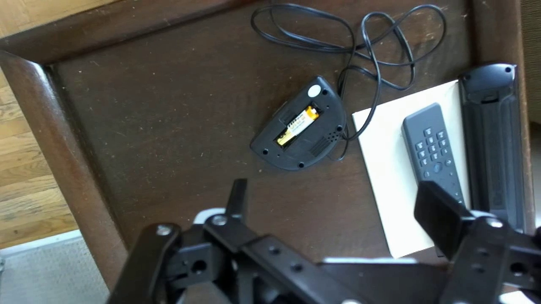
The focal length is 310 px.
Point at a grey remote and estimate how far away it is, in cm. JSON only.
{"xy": [423, 125], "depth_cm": 31.2}
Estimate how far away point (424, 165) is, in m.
0.322
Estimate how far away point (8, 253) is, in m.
1.188
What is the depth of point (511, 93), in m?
0.296
